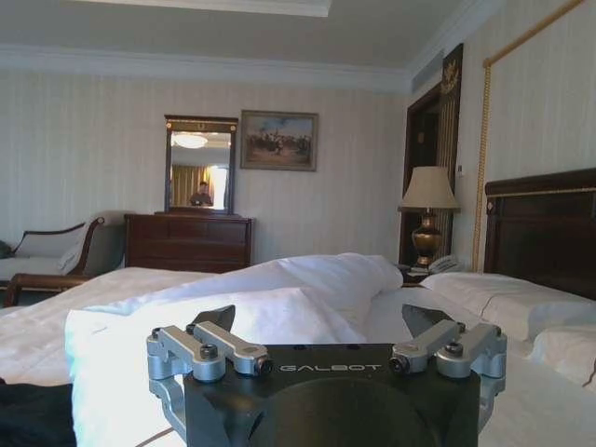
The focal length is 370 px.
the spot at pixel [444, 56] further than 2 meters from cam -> yes
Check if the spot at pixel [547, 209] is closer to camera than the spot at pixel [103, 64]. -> yes
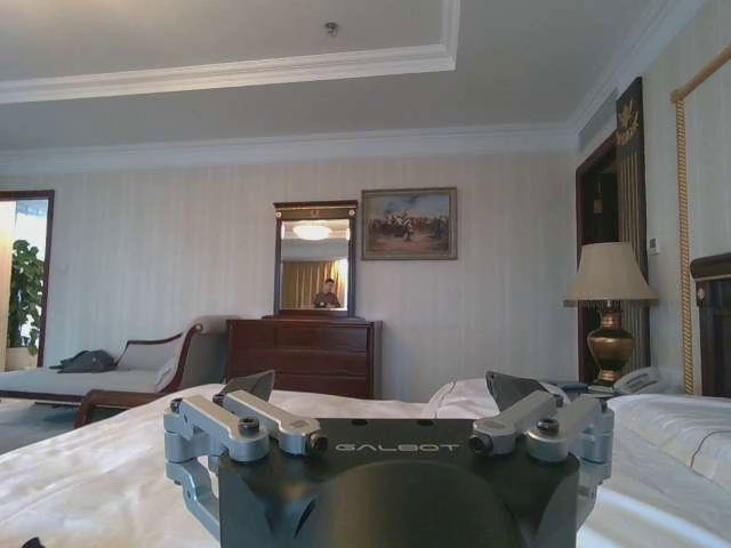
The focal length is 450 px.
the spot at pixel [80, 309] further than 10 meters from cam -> no
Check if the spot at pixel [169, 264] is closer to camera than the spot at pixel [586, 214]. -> no
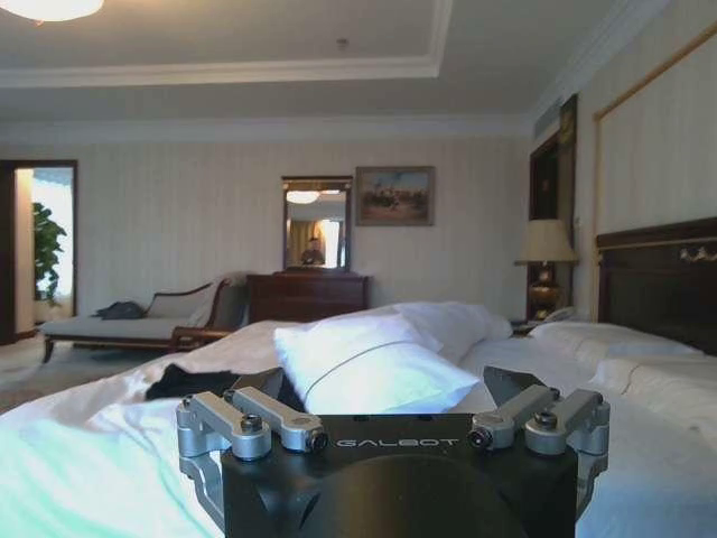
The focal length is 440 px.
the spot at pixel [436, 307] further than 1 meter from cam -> yes
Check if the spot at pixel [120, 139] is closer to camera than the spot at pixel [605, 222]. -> no
